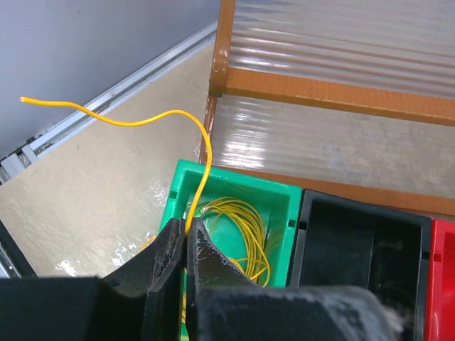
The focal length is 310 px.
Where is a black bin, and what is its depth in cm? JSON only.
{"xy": [361, 248], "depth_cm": 34.5}
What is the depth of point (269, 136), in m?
0.38
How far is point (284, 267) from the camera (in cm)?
26.8
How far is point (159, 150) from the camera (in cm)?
37.4
